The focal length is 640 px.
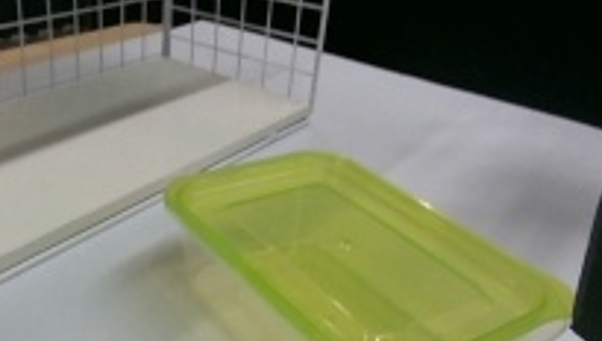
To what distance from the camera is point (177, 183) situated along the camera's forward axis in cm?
29.4

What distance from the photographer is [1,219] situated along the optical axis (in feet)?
1.015

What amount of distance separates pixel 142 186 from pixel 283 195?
3.42 inches

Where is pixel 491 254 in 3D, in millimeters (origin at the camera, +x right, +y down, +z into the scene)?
(78, 35, 277)

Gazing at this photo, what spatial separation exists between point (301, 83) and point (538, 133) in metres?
0.206

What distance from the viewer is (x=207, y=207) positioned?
0.983 feet

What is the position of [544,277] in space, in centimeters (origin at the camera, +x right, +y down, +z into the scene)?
(9.4, 4.2, 26.3)

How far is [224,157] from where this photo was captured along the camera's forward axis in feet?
1.401

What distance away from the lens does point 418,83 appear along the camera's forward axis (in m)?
0.642

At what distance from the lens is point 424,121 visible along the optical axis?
0.550 m

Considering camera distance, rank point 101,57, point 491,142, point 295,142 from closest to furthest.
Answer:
point 295,142
point 491,142
point 101,57

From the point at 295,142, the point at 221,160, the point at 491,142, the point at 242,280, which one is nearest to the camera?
the point at 242,280

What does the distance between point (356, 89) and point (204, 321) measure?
1.190 feet

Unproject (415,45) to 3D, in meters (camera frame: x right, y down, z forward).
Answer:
(0.147, -0.165, 0.875)

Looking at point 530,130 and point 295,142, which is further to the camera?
point 530,130

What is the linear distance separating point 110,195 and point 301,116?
0.650 ft

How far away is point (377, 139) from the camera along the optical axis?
19.83 inches

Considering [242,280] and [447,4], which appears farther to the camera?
[447,4]

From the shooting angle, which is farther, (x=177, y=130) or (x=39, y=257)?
(x=177, y=130)

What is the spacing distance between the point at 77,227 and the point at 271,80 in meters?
0.304

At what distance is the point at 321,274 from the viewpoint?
0.329 m

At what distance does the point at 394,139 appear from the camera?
0.508 meters

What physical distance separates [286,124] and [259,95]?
4.4 centimetres
